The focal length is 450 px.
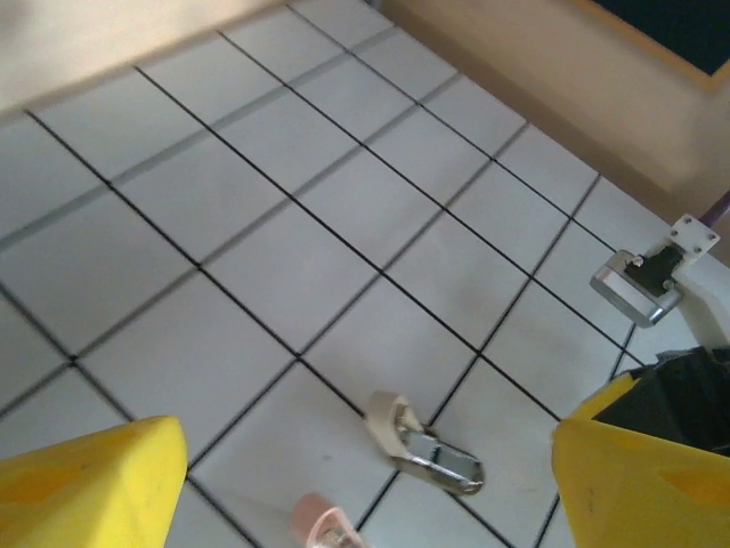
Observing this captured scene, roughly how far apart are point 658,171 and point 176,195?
0.531 metres

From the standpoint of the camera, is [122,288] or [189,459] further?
[122,288]

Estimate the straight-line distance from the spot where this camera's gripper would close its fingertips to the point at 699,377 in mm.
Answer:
205

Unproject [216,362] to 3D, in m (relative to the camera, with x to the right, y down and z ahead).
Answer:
(-0.098, 0.057, 0.301)

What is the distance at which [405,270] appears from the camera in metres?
0.376

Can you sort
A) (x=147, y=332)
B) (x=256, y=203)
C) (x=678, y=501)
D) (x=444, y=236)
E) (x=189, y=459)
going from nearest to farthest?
1. (x=678, y=501)
2. (x=189, y=459)
3. (x=147, y=332)
4. (x=256, y=203)
5. (x=444, y=236)

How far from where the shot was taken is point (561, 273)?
41.7cm

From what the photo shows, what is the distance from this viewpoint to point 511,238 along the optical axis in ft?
1.392

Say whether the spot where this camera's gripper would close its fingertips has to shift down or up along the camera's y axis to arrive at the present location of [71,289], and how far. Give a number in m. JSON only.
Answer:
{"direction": "up", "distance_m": 0.026}

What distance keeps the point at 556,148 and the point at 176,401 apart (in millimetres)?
463

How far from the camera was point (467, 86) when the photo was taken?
0.526 metres

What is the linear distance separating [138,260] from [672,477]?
0.331 m

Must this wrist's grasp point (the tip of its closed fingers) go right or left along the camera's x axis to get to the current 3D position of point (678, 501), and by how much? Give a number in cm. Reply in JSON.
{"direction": "right", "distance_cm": 4.1}

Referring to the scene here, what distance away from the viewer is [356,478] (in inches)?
11.29

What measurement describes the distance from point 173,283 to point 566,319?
322mm

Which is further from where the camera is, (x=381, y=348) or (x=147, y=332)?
(x=381, y=348)

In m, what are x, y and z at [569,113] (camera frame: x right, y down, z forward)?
(0.254, -0.200, 0.550)

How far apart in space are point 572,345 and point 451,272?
11.9 cm

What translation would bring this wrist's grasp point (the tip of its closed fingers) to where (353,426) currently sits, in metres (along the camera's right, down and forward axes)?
(-0.008, 0.066, 0.209)

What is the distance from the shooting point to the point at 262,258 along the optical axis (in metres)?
0.348

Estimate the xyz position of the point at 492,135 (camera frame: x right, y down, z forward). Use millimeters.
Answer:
(142, -155, 494)

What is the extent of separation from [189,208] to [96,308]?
4.02 inches

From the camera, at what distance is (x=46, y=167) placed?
1.116 feet

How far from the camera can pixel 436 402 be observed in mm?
325

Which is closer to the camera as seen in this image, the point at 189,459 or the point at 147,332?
the point at 189,459

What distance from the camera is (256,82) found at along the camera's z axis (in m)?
0.442

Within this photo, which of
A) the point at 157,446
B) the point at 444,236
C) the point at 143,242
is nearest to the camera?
the point at 157,446
